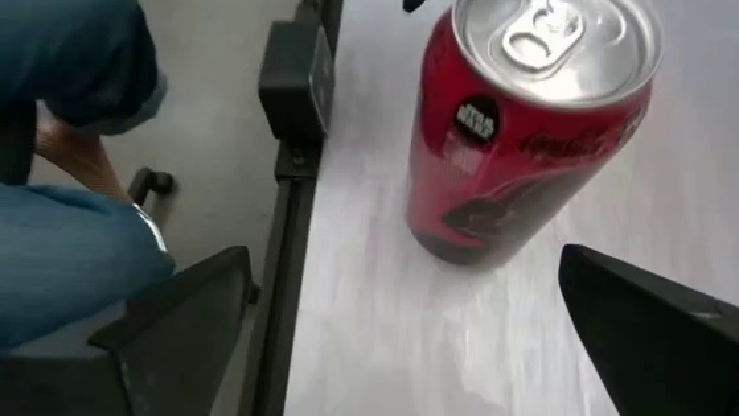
- In this picture, how far from the camera is point (148, 250) (cm)?
= 41.2
- Estimate the distance from the camera to point (65, 1). Measure in cm.
= 46.4
- Which has more distance from the camera: point (538, 238) or point (29, 11)?
= point (29, 11)
- Can you tell how far point (443, 213) is from the camera (cm)?
= 16.0
- For this image, determine the depth of point (79, 332). Measure in cm.
= 6.2
- Please report the distance between the lens and point (103, 382). Measure in cm.
= 5.4
